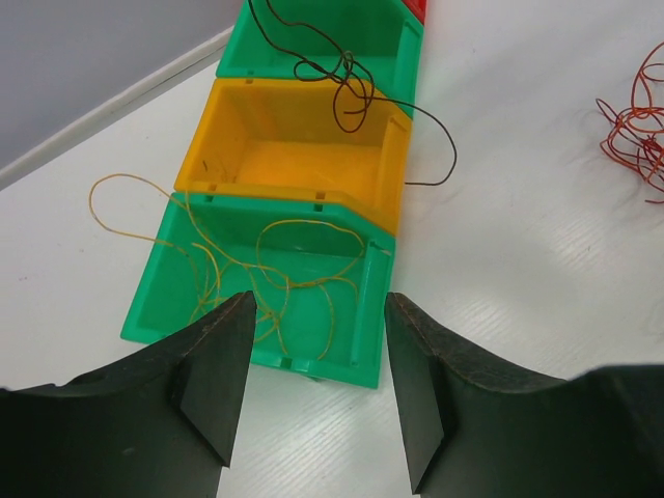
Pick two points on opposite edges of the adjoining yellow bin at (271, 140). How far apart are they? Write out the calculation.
True span: about 18.0 cm
Edge pixels: (199, 125), (405, 166)
Apparent span = sqrt((405 - 199)^2 + (166 - 125)^2) = 210 px
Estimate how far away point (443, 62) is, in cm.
43.4
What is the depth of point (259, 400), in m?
0.326
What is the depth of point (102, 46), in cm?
44.9
